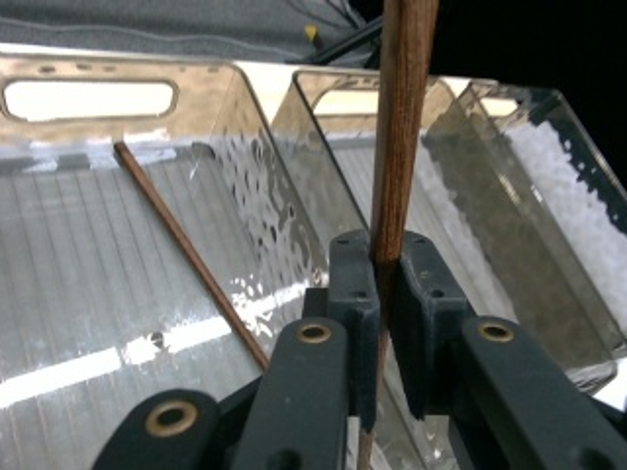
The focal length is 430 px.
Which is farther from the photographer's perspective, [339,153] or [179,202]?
[339,153]

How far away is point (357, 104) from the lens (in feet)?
1.13

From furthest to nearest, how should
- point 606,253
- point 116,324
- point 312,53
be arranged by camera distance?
point 312,53
point 606,253
point 116,324

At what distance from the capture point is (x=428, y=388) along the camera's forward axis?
3.04 inches

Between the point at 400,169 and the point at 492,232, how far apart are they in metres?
0.30

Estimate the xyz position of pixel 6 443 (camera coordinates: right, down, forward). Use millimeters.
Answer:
(-134, 92, 195)

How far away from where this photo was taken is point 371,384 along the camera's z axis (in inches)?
3.12

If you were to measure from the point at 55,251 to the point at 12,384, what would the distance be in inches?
2.73

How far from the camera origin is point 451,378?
0.250 feet

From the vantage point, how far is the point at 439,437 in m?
0.22

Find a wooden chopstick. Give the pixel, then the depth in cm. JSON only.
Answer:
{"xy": [398, 147], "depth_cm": 7.7}

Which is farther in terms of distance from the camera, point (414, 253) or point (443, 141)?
point (443, 141)

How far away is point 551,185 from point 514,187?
176 millimetres

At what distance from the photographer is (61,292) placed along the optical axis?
231mm

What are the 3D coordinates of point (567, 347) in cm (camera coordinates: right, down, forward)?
(18.8, 8.3, 30.1)

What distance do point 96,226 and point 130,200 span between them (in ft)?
0.08

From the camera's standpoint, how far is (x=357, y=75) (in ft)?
1.01

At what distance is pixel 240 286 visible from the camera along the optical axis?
273 millimetres
